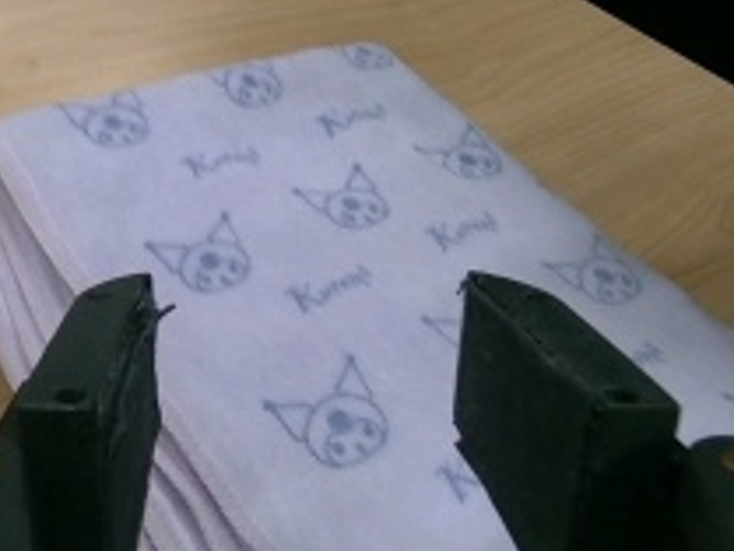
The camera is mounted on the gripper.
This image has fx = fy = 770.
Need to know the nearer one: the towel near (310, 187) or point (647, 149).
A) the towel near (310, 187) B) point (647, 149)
A
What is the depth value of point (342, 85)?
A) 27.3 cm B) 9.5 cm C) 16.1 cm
A
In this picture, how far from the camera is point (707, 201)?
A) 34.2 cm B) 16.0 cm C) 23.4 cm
A
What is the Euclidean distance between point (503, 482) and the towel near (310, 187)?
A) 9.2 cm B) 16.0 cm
B
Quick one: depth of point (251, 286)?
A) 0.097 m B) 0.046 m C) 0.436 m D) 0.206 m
D
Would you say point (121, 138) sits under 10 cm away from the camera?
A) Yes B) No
B
